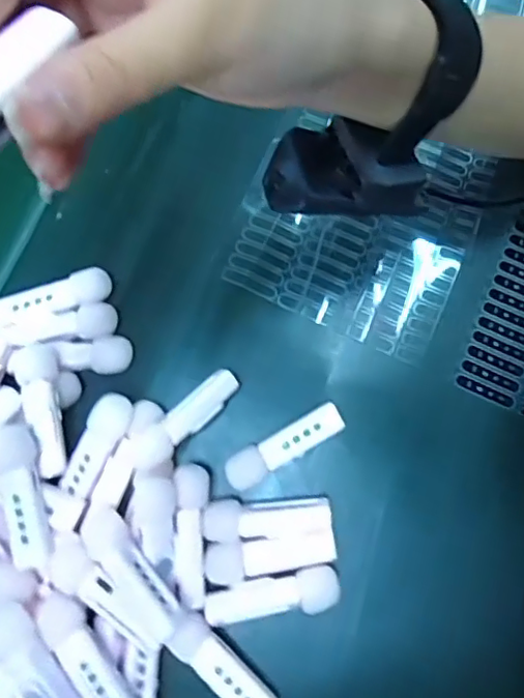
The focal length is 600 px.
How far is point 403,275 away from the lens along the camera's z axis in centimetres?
33.8

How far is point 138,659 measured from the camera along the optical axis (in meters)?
0.312

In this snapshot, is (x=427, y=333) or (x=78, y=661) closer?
(x=78, y=661)

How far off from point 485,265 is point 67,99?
0.274 meters

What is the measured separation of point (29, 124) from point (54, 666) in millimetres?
254

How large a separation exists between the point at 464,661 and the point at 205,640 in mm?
126

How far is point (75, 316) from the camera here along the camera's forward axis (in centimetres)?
33.1

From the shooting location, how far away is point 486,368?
0.331 metres

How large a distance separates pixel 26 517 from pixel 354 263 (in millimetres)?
207

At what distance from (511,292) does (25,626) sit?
0.292 meters

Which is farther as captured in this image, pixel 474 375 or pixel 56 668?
pixel 474 375

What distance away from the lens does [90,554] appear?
0.300m

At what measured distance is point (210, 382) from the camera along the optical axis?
12.83 inches

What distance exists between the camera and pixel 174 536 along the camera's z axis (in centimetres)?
31.0

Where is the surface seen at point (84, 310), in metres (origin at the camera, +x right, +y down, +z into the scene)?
(-0.096, -0.024, 0.332)

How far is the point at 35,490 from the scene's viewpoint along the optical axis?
298 millimetres

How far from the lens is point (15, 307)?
33.4cm

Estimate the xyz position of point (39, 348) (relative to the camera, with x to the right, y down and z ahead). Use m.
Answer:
(-0.114, -0.004, 0.321)

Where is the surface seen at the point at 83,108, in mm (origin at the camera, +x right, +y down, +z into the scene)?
(-39, -53, 126)

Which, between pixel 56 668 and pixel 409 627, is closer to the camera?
pixel 56 668

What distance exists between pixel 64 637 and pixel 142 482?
0.070 metres
